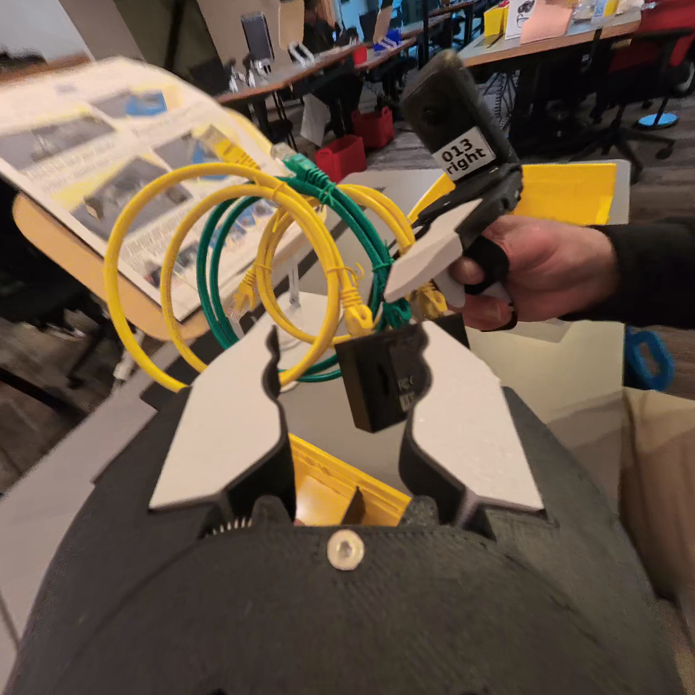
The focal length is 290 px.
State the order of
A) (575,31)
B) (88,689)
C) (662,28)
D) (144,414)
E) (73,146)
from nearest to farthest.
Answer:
(88,689) < (73,146) < (144,414) < (575,31) < (662,28)

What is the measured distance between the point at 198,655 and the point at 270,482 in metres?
0.033

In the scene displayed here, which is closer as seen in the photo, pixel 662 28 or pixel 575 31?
pixel 575 31

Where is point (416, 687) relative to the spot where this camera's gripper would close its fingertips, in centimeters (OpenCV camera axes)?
(0.8, 5.3, -10.6)

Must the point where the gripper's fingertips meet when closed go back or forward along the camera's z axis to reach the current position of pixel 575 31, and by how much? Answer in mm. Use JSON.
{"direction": "forward", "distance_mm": 1123}

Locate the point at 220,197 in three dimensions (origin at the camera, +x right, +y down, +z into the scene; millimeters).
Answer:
(-74, -88, 171)

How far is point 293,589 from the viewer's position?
45 millimetres

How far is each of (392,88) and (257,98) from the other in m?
2.370

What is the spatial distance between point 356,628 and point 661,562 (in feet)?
1.459

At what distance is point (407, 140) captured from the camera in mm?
3205

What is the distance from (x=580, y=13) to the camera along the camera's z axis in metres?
1.379

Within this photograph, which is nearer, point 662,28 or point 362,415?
point 362,415

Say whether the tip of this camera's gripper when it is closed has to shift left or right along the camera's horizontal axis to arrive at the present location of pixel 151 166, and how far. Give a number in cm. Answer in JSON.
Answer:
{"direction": "left", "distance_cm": 25.7}

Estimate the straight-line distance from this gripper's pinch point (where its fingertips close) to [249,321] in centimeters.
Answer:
51.2

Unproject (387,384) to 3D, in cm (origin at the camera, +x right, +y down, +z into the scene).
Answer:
(2.2, 2.1, 16.2)

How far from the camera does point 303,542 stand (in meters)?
0.050

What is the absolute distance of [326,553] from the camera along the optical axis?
0.049m

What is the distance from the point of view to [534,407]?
363 millimetres

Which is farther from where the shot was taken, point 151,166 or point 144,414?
point 144,414

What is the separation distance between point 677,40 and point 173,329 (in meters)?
2.459

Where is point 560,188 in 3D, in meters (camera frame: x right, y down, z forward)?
(0.395, -0.294, 0.540)

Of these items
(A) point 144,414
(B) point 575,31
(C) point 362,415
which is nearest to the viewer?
(C) point 362,415

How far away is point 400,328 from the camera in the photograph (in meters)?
0.167

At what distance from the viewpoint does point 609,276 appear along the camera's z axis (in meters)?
0.233

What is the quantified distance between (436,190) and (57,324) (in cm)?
250.9

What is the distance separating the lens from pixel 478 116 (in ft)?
0.663

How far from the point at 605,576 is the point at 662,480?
0.406 m
